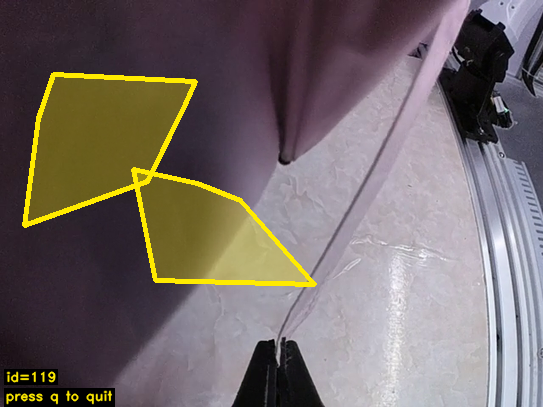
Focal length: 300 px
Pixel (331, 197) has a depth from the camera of 30.3 centimeters.
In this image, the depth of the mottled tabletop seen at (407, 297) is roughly 24.2 centimeters.
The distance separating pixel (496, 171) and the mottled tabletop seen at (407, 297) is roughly 24.2 centimeters.
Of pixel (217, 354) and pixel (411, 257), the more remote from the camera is pixel (411, 257).
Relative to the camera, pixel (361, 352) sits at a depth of 21.7 centimeters.
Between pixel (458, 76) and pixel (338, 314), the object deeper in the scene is pixel (458, 76).
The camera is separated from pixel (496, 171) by 32.9 centimeters.
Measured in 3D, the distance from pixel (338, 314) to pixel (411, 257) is 9.3 centimeters.
